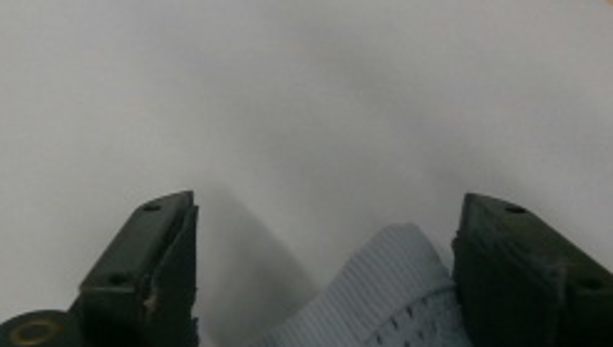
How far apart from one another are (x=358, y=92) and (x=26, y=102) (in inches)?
3.24

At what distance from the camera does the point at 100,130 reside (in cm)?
12.8

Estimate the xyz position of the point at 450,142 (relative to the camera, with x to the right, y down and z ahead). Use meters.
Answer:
(0.034, -0.007, 0.132)

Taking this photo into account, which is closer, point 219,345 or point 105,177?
point 219,345

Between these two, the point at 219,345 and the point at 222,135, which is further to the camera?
the point at 222,135

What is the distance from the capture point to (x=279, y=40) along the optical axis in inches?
5.55

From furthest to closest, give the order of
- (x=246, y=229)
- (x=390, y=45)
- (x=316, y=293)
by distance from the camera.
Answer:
1. (x=390, y=45)
2. (x=246, y=229)
3. (x=316, y=293)

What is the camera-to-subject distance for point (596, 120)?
137 millimetres

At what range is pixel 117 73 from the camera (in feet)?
0.442

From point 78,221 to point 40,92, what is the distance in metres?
0.037

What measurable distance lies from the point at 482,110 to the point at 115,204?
9.1 centimetres

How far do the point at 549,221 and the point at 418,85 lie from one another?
4.5cm

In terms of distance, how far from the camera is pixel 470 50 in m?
0.143

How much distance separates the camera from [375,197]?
4.92 inches

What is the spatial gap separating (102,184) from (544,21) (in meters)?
0.121

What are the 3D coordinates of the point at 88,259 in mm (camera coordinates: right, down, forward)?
(-48, 19, 115)

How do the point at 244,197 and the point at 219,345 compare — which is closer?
the point at 219,345

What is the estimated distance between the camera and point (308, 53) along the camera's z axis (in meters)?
0.140

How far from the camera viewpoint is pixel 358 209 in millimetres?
123

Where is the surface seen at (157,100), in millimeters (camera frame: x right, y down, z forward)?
(-37, -18, 132)

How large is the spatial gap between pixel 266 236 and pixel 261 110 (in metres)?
0.032

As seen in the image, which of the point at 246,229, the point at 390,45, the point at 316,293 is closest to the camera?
the point at 316,293

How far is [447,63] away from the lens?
0.141 meters
